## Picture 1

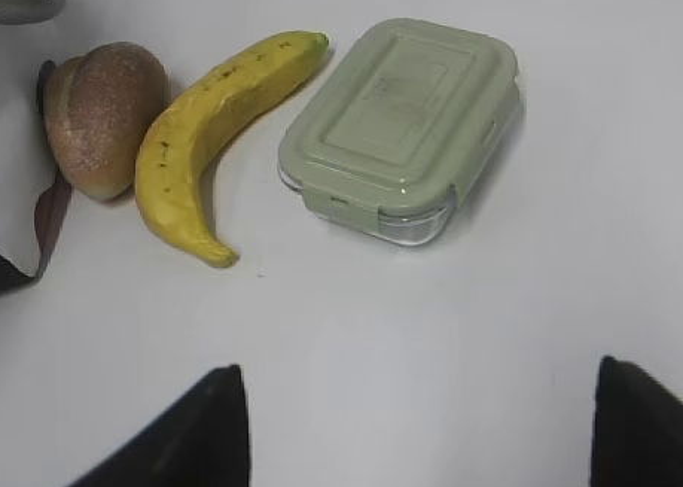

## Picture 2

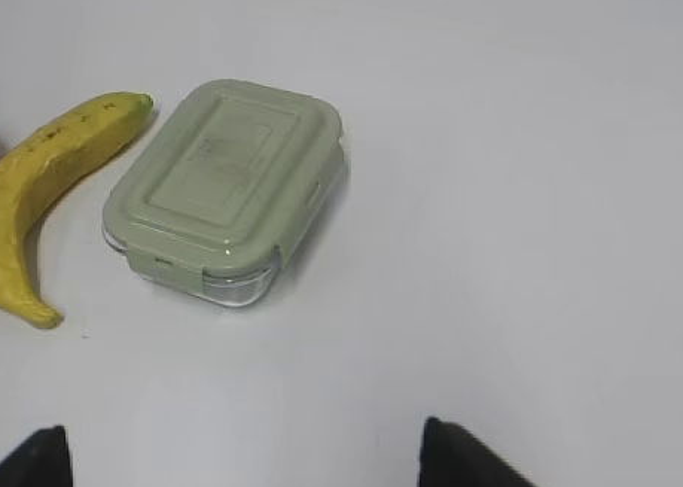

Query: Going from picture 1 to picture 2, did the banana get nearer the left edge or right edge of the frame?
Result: left edge
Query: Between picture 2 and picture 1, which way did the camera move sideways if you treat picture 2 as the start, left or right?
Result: left
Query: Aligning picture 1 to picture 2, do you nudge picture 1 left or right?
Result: left
